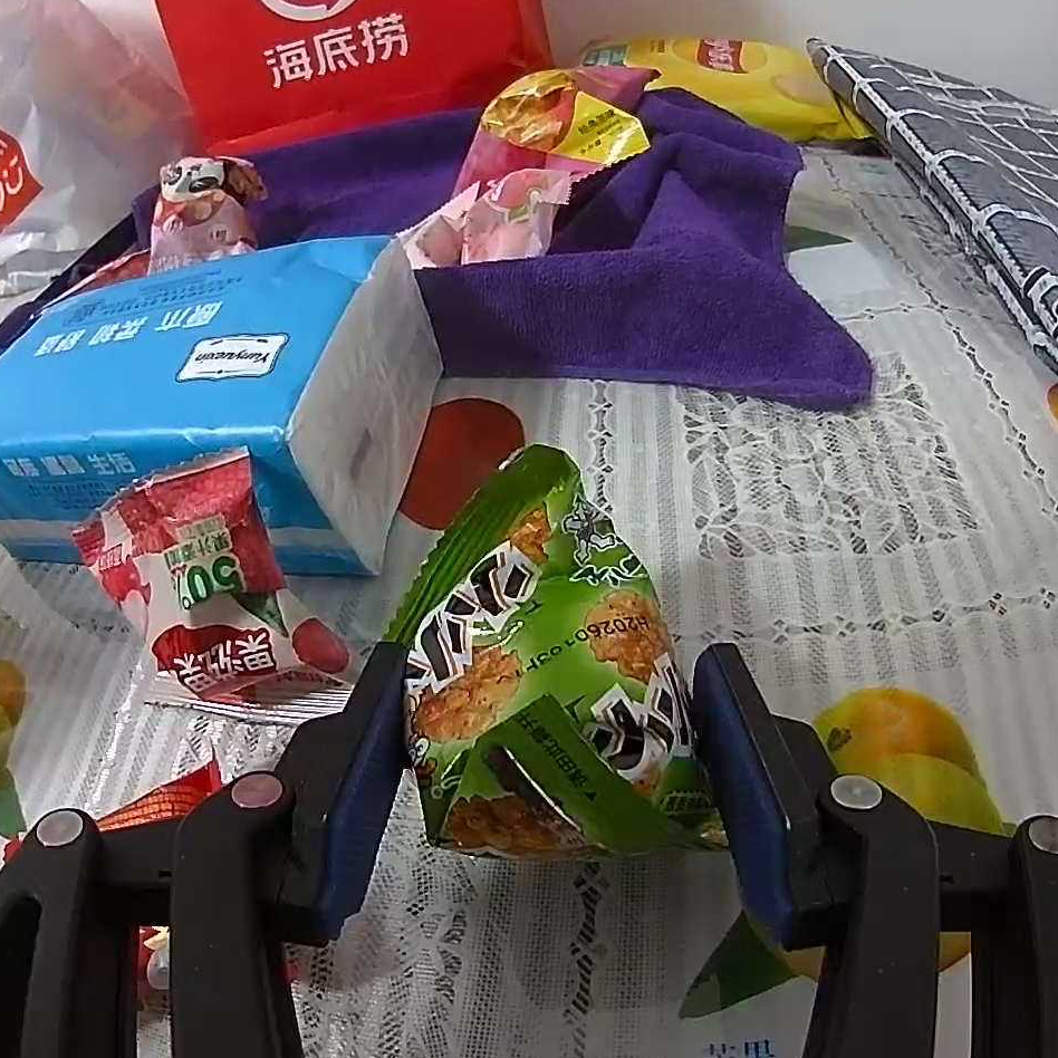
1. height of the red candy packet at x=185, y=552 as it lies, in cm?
roughly 5.1 centimetres
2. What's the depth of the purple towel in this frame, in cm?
roughly 19.1 centimetres
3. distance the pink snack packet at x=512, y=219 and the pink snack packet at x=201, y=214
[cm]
roughly 17.6 centimetres
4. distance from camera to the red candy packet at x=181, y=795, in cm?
roughly 11.2 centimetres
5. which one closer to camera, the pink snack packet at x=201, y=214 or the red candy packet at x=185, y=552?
the red candy packet
